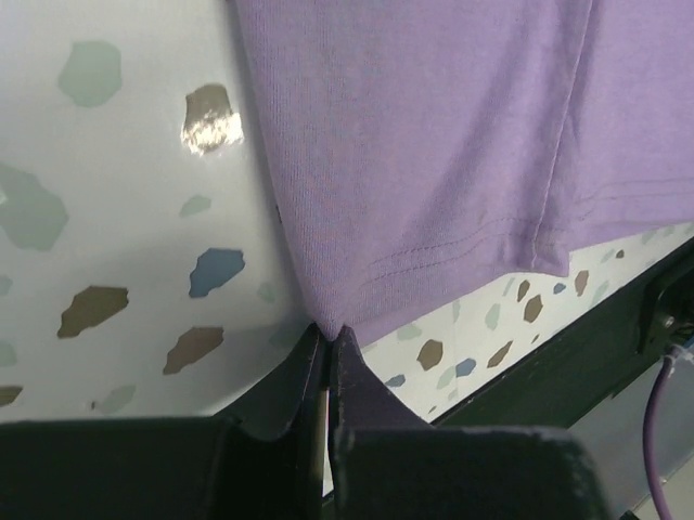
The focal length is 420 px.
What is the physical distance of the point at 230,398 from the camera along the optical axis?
0.14m

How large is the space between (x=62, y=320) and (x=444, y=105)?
0.413 feet

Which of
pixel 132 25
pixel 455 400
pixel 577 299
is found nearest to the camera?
pixel 132 25

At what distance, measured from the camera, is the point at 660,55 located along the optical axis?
183mm

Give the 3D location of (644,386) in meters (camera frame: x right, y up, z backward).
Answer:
(0.269, -0.114, -0.387)

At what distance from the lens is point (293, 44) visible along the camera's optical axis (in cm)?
10.5

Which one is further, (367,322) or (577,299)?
(577,299)

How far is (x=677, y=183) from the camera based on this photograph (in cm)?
22.6

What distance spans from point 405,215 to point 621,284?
20.4 cm

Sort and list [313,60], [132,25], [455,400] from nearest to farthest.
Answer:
[132,25] < [313,60] < [455,400]

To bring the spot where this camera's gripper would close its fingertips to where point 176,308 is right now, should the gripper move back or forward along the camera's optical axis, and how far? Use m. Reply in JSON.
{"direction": "back", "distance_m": 0.028}

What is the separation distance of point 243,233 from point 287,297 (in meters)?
0.03

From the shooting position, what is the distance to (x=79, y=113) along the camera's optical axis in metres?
0.09

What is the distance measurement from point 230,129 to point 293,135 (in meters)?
0.02

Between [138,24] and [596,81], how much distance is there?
0.17 m

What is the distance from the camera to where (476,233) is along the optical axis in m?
0.17

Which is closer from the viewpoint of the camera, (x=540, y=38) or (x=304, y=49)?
(x=304, y=49)

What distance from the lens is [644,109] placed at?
0.635 ft

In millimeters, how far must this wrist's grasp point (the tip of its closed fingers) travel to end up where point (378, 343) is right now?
32

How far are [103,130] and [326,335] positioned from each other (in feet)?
0.26

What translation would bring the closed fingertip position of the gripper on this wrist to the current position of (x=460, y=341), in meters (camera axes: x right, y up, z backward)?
(0.059, -0.013, -0.055)

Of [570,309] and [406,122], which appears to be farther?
[570,309]

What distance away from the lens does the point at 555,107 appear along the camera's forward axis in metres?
0.16

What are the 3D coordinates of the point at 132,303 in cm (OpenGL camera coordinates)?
(-5.9, -1.1, -11.3)

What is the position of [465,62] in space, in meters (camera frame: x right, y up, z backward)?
(0.036, 0.064, -0.134)

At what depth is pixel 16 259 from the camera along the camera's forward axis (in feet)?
0.31

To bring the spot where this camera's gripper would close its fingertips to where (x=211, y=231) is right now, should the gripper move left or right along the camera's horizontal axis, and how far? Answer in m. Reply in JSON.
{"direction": "left", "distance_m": 0.031}
